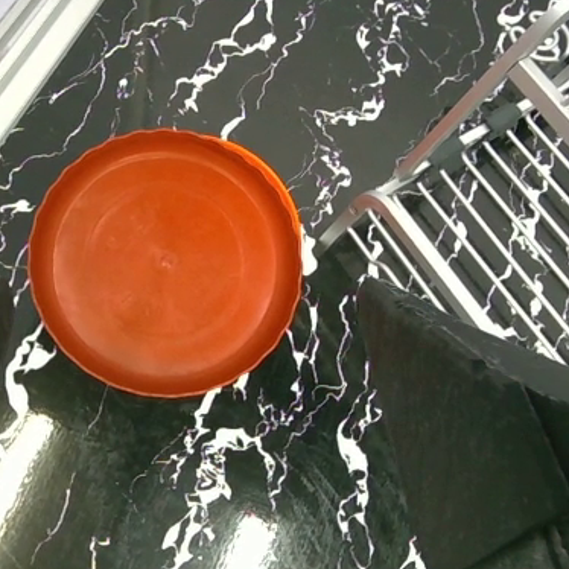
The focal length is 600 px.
Is the orange plate near 166,267 too wide to fit in a gripper that opens to 40 centimeters? Nope.
Which direction, right or left, gets the dish rack near 527,218 over to the orange plate near 166,267? Left.
